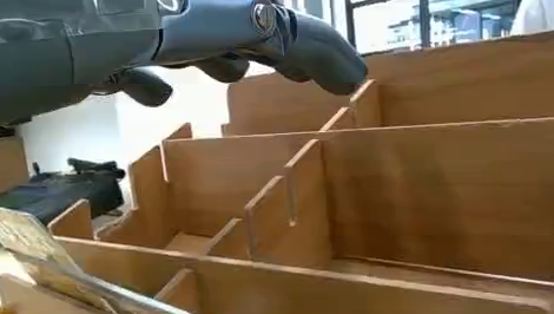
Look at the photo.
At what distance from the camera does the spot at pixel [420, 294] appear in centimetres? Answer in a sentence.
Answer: That's 11.2 cm.
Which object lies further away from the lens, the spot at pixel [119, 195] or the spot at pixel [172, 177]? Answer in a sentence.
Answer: The spot at pixel [119, 195] is more distant.
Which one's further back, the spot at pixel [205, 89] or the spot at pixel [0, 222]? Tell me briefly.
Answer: the spot at pixel [205, 89]
